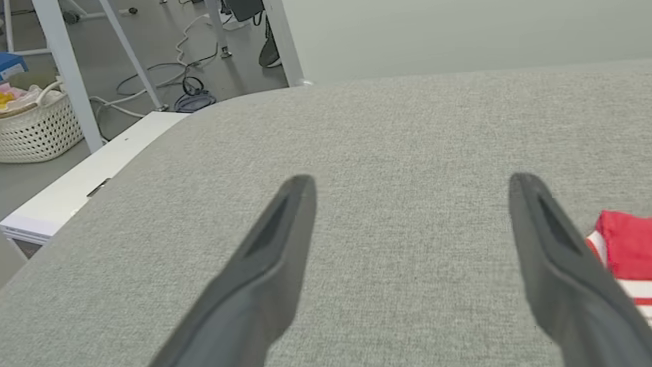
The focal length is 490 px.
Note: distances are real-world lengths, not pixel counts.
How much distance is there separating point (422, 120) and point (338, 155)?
2.79 inches

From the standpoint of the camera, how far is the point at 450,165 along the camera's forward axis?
1.004 ft

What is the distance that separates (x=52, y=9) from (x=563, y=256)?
3.843 ft

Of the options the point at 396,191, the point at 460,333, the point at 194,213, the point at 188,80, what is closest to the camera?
the point at 460,333

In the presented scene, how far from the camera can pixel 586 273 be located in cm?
7.5

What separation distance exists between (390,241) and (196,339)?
0.206 metres

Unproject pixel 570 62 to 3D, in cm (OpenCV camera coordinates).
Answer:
(33.5, -16.7, 62.3)

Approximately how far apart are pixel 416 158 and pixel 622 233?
0.143 meters

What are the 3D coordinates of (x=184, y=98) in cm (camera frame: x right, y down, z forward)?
(-41.9, -25.9, 151.8)

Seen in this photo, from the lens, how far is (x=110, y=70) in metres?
1.915

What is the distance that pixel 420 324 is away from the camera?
8.83 inches

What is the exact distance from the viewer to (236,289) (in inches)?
3.06

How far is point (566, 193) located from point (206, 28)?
2.014 meters

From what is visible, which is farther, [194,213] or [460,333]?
[194,213]

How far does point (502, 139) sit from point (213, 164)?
0.222 meters

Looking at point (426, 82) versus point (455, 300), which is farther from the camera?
point (426, 82)

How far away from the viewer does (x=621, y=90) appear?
33.1 centimetres

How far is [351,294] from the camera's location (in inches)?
9.83

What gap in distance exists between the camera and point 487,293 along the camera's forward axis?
8.85 inches

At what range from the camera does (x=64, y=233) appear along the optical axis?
396 millimetres

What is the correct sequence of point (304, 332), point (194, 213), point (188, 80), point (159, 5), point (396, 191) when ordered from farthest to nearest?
point (159, 5)
point (188, 80)
point (194, 213)
point (396, 191)
point (304, 332)

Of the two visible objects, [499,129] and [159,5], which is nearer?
[499,129]

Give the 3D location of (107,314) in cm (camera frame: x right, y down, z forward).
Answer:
(-12.1, 7.3, 29.4)
